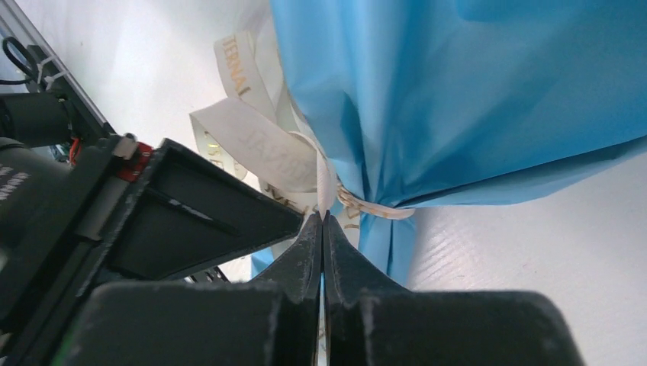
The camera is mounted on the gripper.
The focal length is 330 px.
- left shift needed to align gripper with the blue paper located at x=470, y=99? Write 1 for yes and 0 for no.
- 0
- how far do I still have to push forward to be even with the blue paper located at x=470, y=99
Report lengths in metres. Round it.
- 0.07 m.
